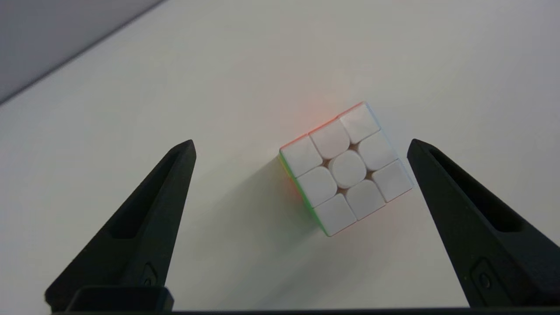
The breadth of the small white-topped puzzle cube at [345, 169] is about 5.7 centimeters.
